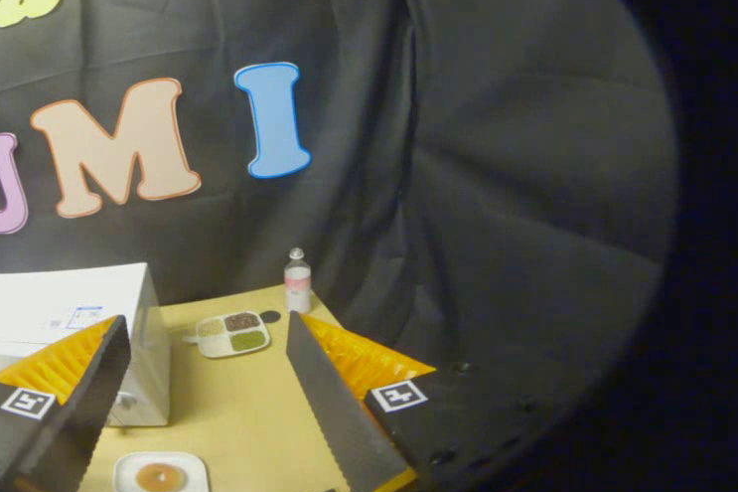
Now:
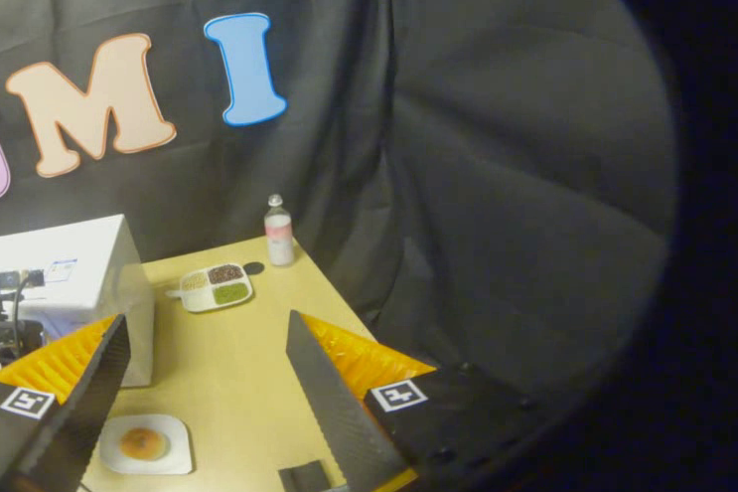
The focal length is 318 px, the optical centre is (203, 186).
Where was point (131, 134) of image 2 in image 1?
[156, 181]
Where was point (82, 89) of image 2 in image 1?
[109, 132]
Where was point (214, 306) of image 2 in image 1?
[230, 353]
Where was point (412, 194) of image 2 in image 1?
[427, 244]
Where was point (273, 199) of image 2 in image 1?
[295, 252]
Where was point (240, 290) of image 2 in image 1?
[258, 338]
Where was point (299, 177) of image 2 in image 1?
[319, 230]
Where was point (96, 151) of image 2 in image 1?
[119, 196]
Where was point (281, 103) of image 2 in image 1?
[305, 157]
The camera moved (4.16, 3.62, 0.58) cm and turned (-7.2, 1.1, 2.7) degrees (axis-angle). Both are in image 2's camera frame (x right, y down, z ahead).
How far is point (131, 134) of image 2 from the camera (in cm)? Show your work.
Same point in image 1: (156, 181)
Lens distortion: too large to triangulate
Depth by eye ≈ 73.3 cm
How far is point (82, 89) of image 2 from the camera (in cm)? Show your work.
Same point in image 1: (109, 132)
Lens distortion: too large to triangulate
Depth by eye ≈ 68.1 cm
